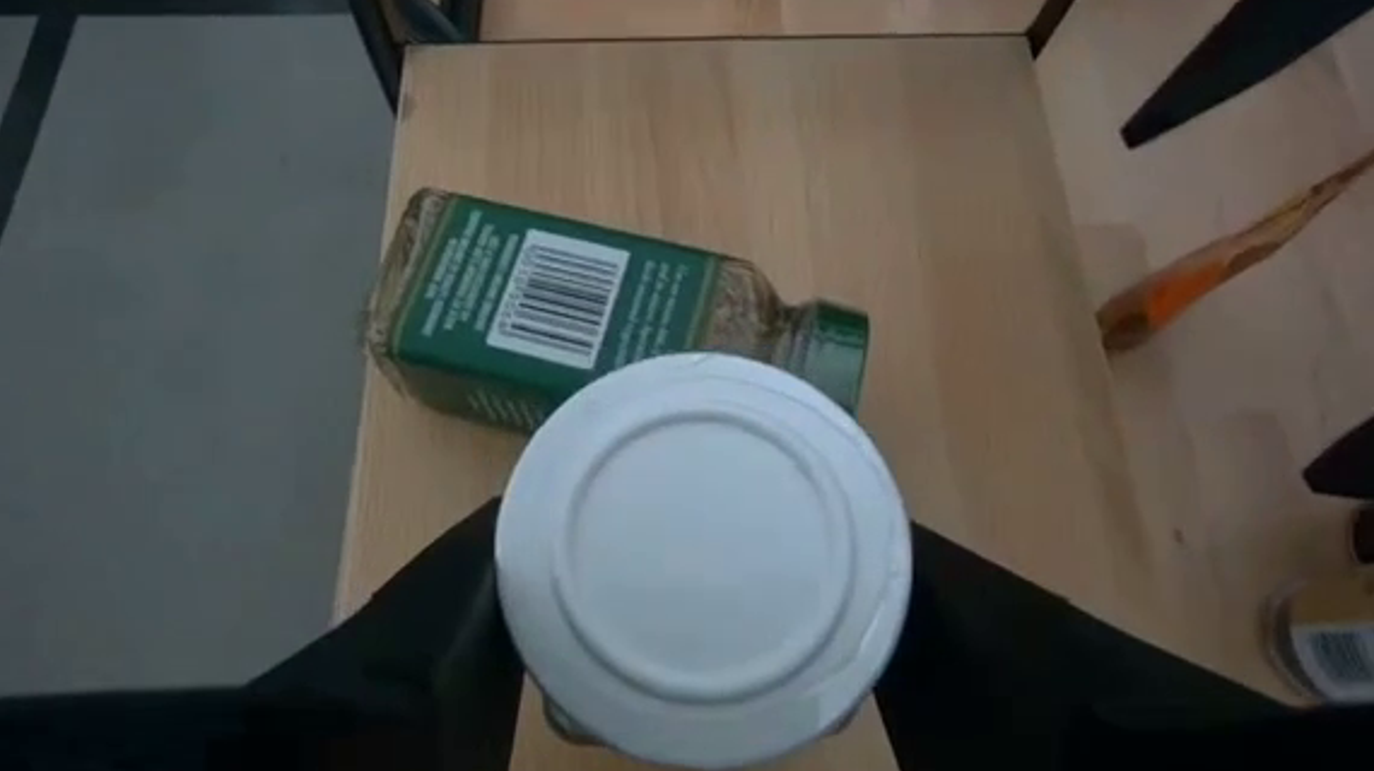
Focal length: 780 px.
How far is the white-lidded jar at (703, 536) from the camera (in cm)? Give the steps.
Real size ≈ 4.3 cm
Opposite edges: (703, 355), (703, 767)
Apparent size = 767 - 355 = 412 px
Distance from the camera = focal length × real size / apparent size = 780 × 4.3 / 412 = 8.1 cm
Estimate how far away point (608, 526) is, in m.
0.082
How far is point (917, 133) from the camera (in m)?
0.230
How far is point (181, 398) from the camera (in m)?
1.200
